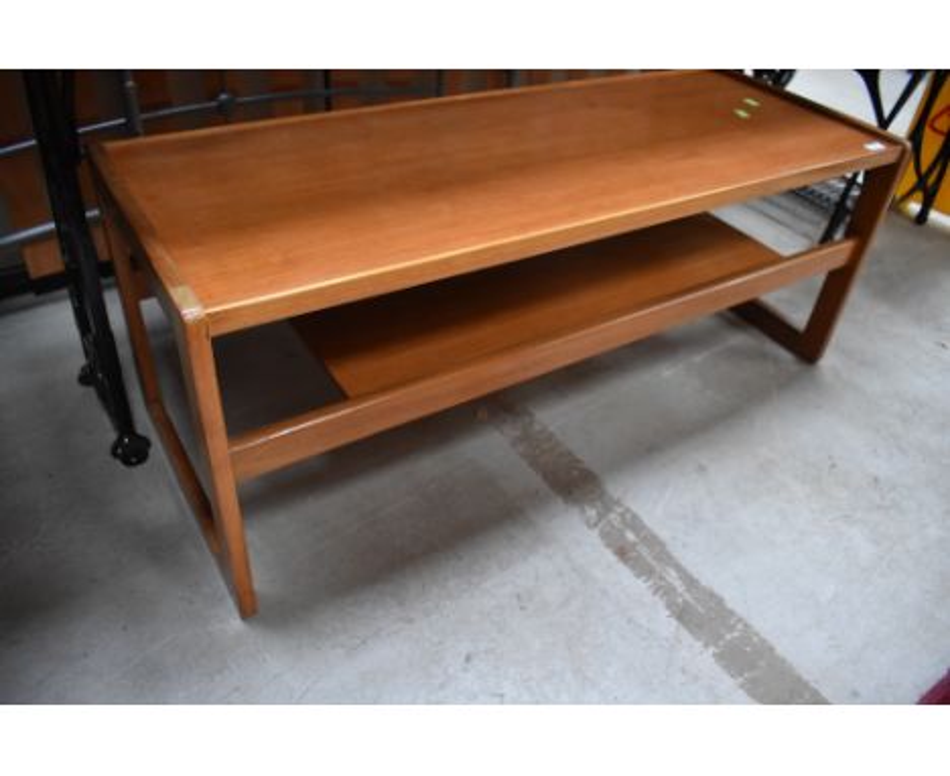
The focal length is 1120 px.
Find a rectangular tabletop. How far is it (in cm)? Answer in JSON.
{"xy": [453, 181], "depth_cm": 133.9}
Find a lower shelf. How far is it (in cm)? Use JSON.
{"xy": [551, 301], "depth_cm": 151.8}
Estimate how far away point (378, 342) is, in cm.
140.4
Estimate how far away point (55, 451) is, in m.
1.556
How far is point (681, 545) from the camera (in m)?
1.497
